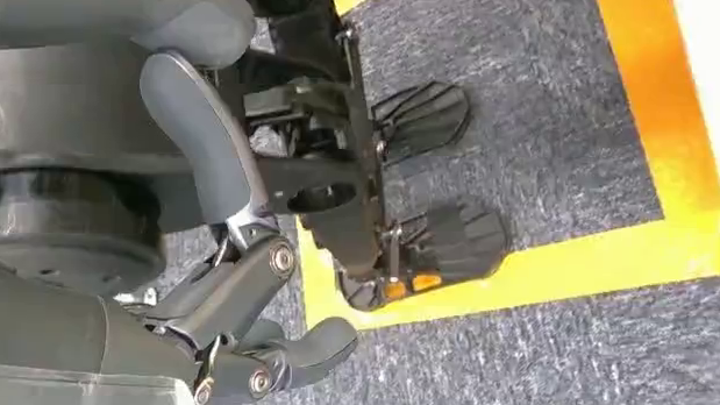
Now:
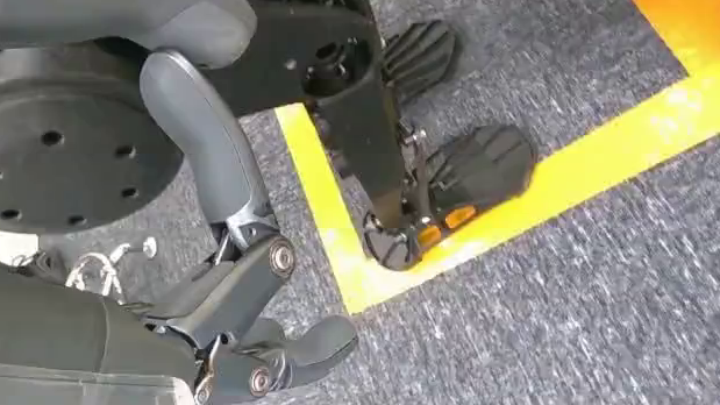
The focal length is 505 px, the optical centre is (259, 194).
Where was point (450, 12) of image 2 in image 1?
[471, 79]
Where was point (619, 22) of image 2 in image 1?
[619, 145]
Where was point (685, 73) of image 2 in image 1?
[661, 216]
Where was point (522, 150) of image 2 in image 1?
[498, 238]
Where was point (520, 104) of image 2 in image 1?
[509, 192]
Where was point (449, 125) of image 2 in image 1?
[441, 189]
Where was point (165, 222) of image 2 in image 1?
hidden
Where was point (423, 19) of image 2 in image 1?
[445, 77]
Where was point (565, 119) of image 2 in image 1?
[545, 221]
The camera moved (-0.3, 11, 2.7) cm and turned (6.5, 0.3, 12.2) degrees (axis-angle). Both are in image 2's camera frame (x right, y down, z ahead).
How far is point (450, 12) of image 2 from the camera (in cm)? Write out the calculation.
Same point in image 1: (471, 79)
Lens distortion: small
With the camera's turn undone = (471, 79) rotated by (-6.5, -0.3, -12.2) degrees = (441, 97)
Disparity in y = 97 - 12 = 85 px
Pixels from centre = 97 - 194 = -97 px
Depth = (focal length * move down - pixels from centre * move ahead) / disparity = (505 * 11 - (-97) * 2.7) / 85 = (5555 - (-261.9)) / 85 = 5816.9 / 85 = 68.4 cm
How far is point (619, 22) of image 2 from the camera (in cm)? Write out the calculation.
Same point in image 1: (619, 145)
Lens distortion: small
With the camera's turn undone = (619, 145) rotated by (-6.5, -0.3, -12.2) degrees = (598, 129)
Disparity in y = 129 - 22 = 107 px
Pixels from centre = 129 - 194 = -65 px
Depth = (focal length * move down - pixels from centre * move ahead) / disparity = (505 * 11 - (-65) * 2.7) / 107 = (5555 - (-175.5)) / 107 = 5730.5 / 107 = 53.6 cm
